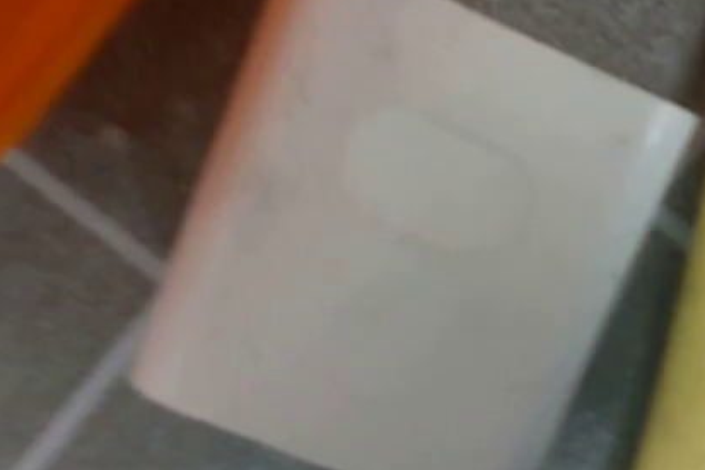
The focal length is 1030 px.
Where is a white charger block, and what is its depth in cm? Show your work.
Position in the image: (429, 197)
Edges: (300, 457), (498, 24)
Size in pixels = √((498 - 300)² + (457 - 24)²) = 476 px
Actual size ≈ 4.9 cm
Depth = focal length × actual size / size in pixels = 1030 × 4.9 / 476 = 10.6 cm
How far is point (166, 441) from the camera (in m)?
0.138
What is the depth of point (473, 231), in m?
0.106
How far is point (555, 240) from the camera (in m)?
0.107
